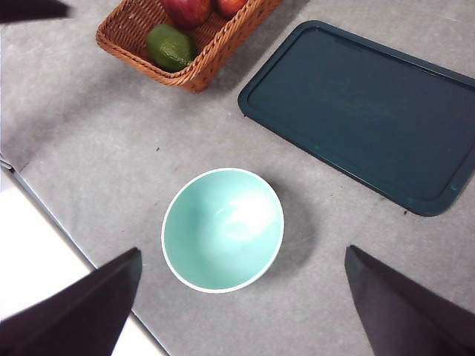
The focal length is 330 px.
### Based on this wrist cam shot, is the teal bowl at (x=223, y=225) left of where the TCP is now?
Yes.

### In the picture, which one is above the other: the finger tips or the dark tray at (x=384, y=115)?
In the picture, the dark tray at (x=384, y=115) is above the finger tips.

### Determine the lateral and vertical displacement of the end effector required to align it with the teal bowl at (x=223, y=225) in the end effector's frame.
The in-plane displacement from the gripper axis to the teal bowl at (x=223, y=225) amounts to 22 mm to the left and 113 mm down.

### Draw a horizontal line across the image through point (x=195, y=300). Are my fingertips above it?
Yes.

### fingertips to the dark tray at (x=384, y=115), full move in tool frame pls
157 mm to the right, 1 mm up and 269 mm forward from the fingertips.

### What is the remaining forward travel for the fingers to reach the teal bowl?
Looks like 223 mm.

